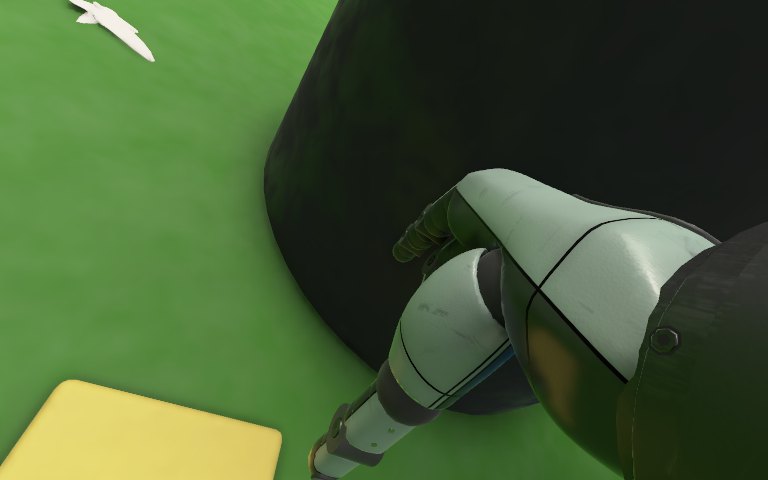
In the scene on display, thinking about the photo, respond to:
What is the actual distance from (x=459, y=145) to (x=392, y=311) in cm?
14.3

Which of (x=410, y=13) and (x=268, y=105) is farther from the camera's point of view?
(x=268, y=105)

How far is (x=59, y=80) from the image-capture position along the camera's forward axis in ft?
1.078

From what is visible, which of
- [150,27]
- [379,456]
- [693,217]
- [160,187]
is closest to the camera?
[379,456]

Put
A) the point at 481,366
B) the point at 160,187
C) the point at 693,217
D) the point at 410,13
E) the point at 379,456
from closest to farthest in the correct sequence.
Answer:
the point at 481,366, the point at 379,456, the point at 693,217, the point at 410,13, the point at 160,187

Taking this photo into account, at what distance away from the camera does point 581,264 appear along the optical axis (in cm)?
6.4

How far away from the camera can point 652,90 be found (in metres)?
0.156

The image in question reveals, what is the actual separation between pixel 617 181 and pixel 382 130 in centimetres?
14.1

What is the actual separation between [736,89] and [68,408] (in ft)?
1.173

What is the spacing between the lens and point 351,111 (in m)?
0.261

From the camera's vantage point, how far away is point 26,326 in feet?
0.716

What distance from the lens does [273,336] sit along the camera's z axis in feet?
1.006

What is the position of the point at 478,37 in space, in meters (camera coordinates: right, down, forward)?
(0.050, -0.107, 0.188)

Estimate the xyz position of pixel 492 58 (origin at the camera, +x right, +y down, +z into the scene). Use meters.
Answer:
(0.057, -0.095, 0.186)

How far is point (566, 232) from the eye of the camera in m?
0.071

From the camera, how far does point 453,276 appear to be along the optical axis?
9.1 centimetres

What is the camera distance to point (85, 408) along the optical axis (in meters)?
0.201

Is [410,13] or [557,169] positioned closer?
[557,169]

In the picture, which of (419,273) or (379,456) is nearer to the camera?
(379,456)

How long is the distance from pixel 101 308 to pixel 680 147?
0.352 m

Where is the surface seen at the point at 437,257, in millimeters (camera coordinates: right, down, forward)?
(26, 9, 176)

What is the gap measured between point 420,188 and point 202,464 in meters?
0.218
